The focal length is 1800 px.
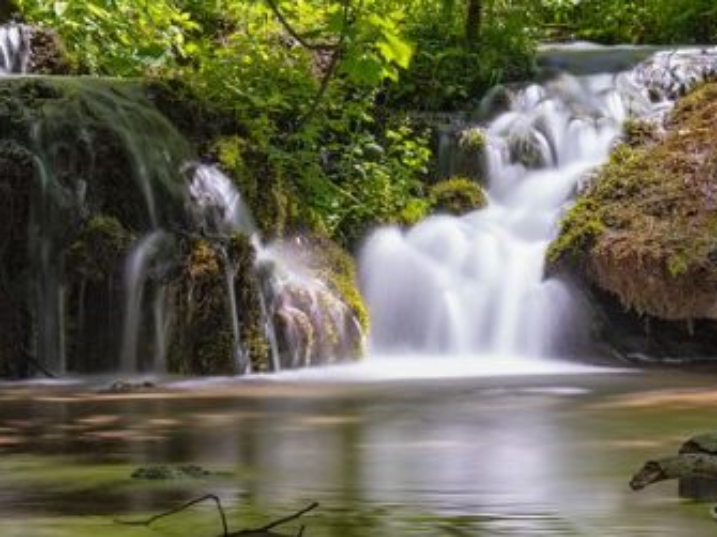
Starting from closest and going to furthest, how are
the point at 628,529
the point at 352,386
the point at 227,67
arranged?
the point at 628,529
the point at 352,386
the point at 227,67

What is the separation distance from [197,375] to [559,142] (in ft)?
13.2

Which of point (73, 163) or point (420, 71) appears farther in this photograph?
point (420, 71)

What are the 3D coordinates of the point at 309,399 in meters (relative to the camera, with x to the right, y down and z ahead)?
(-0.26, 0.70, 9.65)

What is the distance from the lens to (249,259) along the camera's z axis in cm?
1182

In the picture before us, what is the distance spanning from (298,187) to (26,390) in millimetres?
3681

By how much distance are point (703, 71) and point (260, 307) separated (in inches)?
197

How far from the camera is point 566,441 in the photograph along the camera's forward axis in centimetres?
760

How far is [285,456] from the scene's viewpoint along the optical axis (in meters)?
7.08

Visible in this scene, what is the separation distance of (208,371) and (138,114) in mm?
2140

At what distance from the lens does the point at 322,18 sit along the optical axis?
14324 mm

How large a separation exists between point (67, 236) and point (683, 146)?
4567mm

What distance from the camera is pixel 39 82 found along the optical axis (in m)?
12.3

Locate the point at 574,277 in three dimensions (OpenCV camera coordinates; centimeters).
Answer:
(150, 6, 1240)

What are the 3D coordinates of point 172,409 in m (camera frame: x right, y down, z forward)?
(-0.94, 0.71, 9.06)

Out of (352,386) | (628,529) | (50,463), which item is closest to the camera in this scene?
(628,529)

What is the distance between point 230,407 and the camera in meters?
9.20

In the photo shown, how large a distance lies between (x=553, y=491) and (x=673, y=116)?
8.04m

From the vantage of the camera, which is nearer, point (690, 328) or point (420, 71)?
point (690, 328)

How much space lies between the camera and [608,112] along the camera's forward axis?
14.3 meters

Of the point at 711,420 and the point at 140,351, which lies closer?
the point at 711,420

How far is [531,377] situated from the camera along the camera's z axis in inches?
431

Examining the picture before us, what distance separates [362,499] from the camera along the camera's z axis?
19.4 feet
